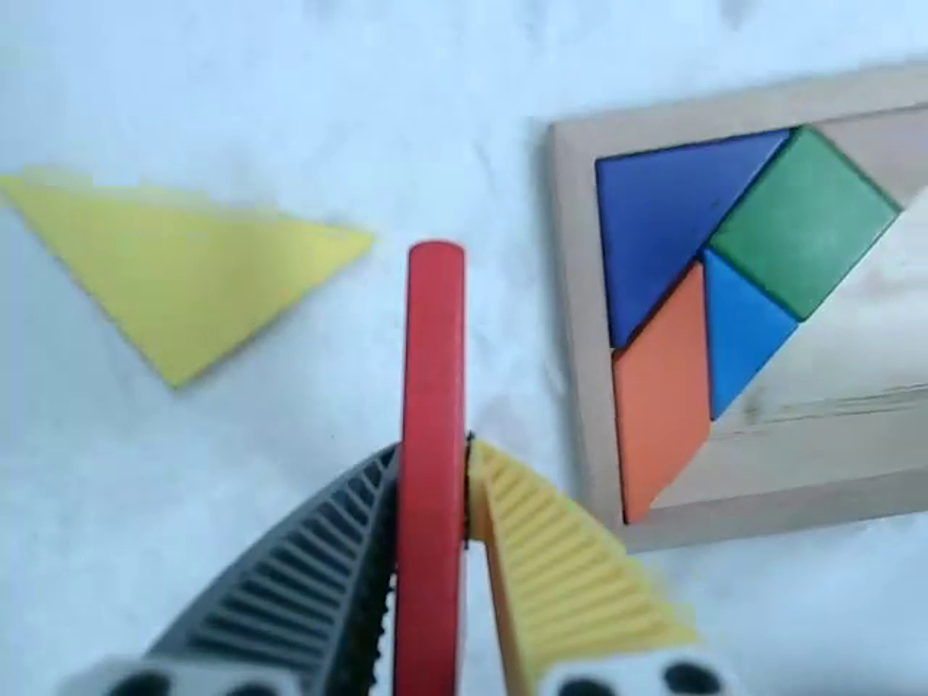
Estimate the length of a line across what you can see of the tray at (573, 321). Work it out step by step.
Physical span ≈ 12.8 cm
Edges: (734, 92), (780, 531)
Span in the image = sqrt((780 - 734)^2 + (531 - 92)^2) = 441 px
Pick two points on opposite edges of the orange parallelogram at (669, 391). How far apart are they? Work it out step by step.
Physical span ≈ 2.6 cm
Edges: (613, 394), (708, 389)
Span in the image = sqrt((708 - 613)^2 + (394 - 389)^2) = 95 px
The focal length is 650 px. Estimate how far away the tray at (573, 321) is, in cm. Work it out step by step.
Depth = focal length * physical span / span in the image = 650 * 12.8 / 441 = 18.9 cm
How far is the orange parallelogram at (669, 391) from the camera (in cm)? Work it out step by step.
Depth = focal length * physical span / span in the image = 650 * 2.6 / 95 = 17.8 cm
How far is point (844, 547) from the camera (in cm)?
20.3
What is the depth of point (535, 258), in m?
0.175
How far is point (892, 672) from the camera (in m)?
0.216
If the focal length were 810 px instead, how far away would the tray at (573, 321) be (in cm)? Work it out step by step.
Depth = focal length * physical span / span in the image = 810 * 12.8 / 441 = 23.5 cm
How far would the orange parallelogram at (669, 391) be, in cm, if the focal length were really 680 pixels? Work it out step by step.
Depth = focal length * physical span / span in the image = 680 * 2.6 / 95 = 18.6 cm
